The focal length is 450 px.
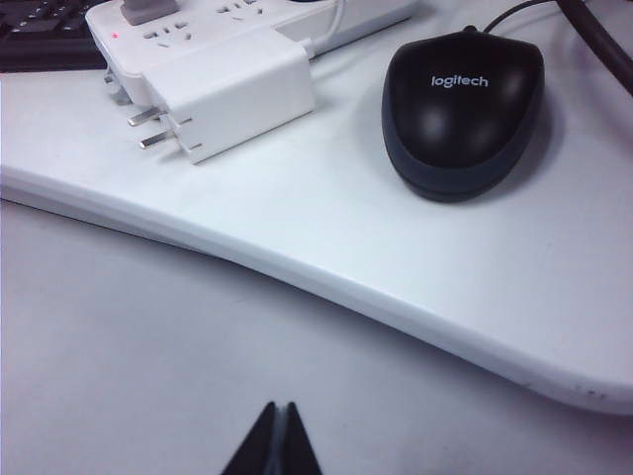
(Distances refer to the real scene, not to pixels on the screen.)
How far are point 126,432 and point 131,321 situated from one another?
0.054m

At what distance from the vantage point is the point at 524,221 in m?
0.163

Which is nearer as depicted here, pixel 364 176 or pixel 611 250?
pixel 611 250

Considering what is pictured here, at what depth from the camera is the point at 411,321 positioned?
0.482ft

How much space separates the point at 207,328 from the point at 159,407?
0.125 feet

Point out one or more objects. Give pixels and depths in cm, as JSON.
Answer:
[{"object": "socket", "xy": [172, 31], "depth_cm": 23.9}]

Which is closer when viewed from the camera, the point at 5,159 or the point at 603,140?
the point at 603,140

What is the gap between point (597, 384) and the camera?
12.3 centimetres

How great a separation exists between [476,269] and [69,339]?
0.605 feet

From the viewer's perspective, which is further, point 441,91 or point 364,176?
point 364,176

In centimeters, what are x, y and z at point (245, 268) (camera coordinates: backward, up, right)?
(-22.6, -1.6, -3.9)

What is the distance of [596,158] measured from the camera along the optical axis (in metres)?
0.181

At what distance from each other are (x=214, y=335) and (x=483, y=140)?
0.139 metres

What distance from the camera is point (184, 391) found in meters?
0.187

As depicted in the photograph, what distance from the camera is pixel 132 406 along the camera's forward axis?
185mm

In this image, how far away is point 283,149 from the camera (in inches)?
8.29

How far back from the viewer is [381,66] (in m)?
0.252

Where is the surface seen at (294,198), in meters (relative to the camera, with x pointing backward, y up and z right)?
(-0.187, 0.016, -0.012)
